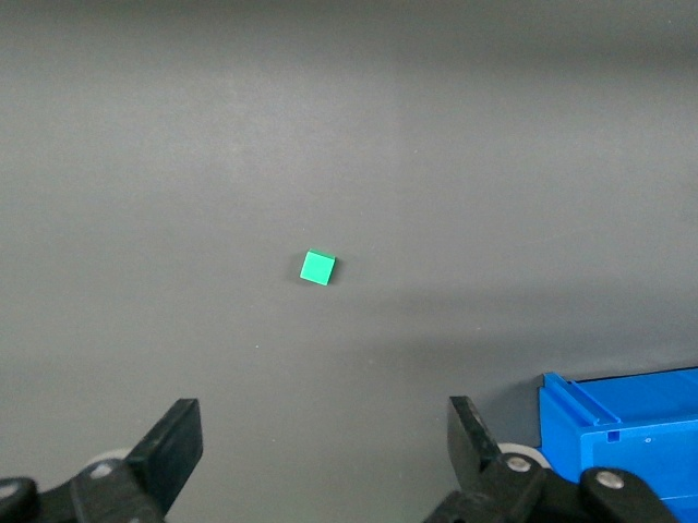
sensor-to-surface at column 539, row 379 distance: 60.0 cm
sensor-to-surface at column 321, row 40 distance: 52.8 cm
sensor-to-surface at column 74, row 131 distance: 54.2 cm
